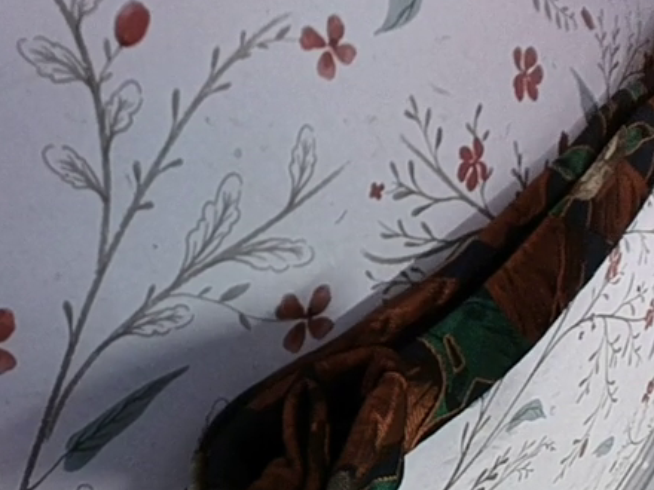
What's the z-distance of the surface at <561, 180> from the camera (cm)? 14.3 cm
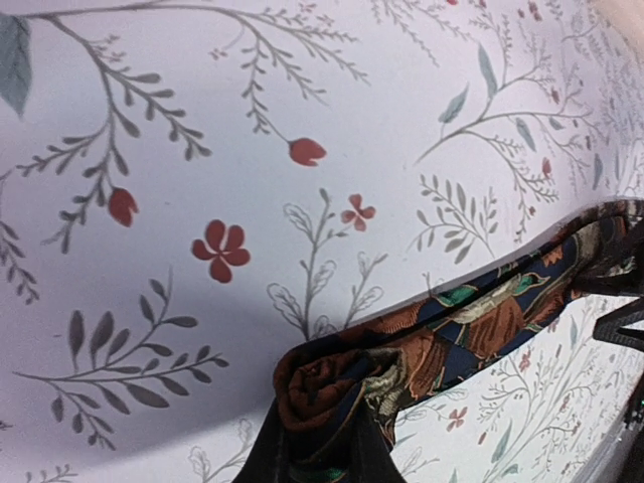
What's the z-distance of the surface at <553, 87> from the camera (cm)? 16.6 cm
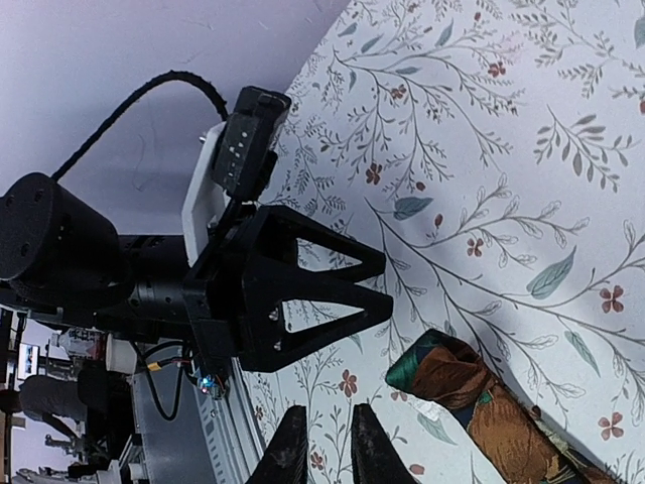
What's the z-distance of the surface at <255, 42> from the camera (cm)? 42.6 cm
